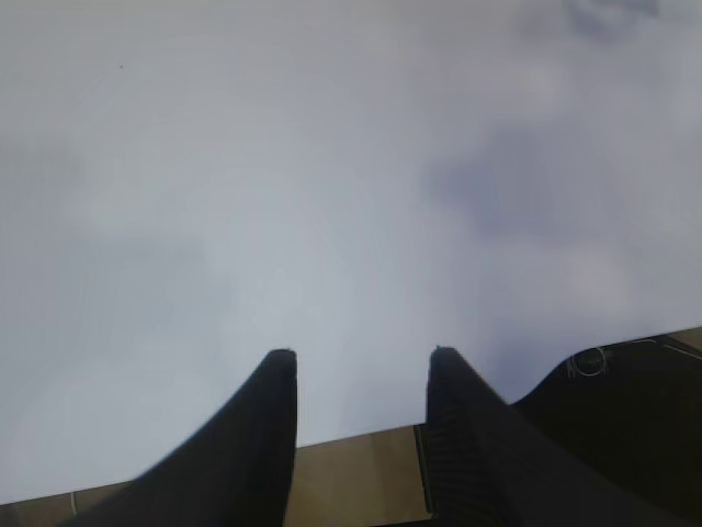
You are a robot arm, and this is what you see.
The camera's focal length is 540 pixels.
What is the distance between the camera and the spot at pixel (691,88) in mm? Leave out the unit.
333

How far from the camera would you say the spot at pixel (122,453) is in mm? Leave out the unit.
333

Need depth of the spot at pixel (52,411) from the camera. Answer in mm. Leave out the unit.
338

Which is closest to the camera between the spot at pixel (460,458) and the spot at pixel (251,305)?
spot at pixel (460,458)

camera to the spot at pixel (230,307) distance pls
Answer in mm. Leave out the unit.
338

